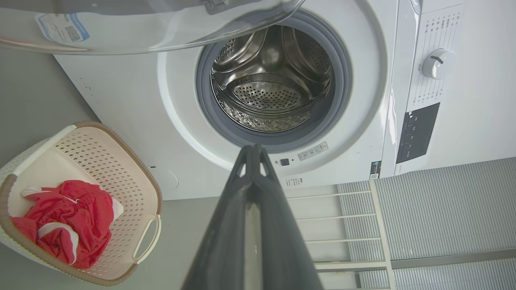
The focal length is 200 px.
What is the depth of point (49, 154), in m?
0.419
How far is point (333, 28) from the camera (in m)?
0.371
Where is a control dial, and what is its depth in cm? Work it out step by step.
Pixel: (441, 59)
Edges: (435, 79), (444, 49)
Span in the image = √((444 - 435)² + (79 - 49)²) = 31 px
Physical span ≈ 5.7 cm
Depth = focal length × physical span / span in the image = 200 × 5.7 / 31 = 36.8 cm
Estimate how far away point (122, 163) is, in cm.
48.5
